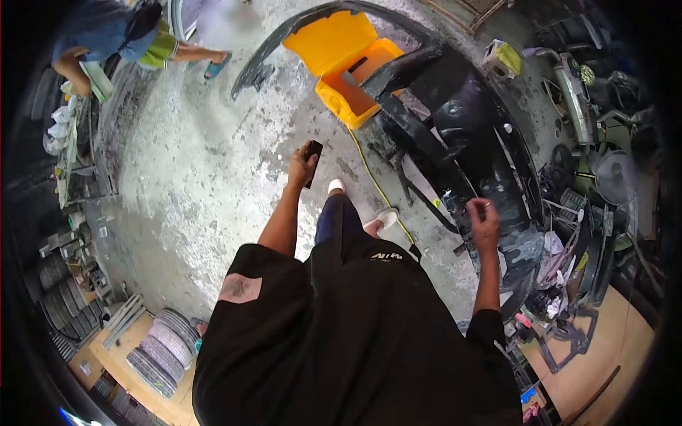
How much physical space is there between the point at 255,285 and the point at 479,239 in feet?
1.46

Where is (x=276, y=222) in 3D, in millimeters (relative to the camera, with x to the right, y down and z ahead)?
(-136, 3, 458)

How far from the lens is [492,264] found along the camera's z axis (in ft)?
1.24

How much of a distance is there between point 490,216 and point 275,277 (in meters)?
0.45

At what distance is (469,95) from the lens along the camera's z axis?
0.43 metres

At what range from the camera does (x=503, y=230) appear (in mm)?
543

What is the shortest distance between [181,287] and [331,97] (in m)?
2.39

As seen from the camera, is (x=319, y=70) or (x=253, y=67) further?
(x=319, y=70)

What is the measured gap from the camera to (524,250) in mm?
586

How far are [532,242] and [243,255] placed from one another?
88.4cm

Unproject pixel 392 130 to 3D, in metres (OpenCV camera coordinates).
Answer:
(0.144, -0.252, 0.557)

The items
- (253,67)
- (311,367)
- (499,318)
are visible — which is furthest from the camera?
(253,67)

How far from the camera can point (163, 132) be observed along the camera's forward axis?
4.356 feet

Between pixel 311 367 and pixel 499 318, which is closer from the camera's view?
pixel 311 367

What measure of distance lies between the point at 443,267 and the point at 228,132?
1853 millimetres

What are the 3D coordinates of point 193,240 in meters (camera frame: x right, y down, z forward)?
(-1.308, 0.171, 1.618)

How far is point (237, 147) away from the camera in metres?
1.33

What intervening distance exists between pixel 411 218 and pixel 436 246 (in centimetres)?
28.4

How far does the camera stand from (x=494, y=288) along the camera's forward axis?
36.2 cm

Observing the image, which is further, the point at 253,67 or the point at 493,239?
the point at 253,67

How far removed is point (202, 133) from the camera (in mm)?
1316

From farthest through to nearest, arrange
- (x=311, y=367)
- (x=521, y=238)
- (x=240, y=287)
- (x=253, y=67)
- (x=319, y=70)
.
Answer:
(x=319, y=70)
(x=253, y=67)
(x=521, y=238)
(x=240, y=287)
(x=311, y=367)

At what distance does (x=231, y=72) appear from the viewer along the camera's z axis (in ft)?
3.79
